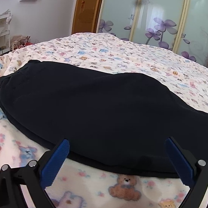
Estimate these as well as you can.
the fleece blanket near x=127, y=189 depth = 9.8 cm
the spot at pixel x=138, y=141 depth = 15.0 cm
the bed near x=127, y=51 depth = 69.8 cm
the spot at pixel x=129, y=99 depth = 21.5 cm
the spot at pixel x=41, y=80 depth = 23.3 cm
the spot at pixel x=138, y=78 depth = 26.5 cm
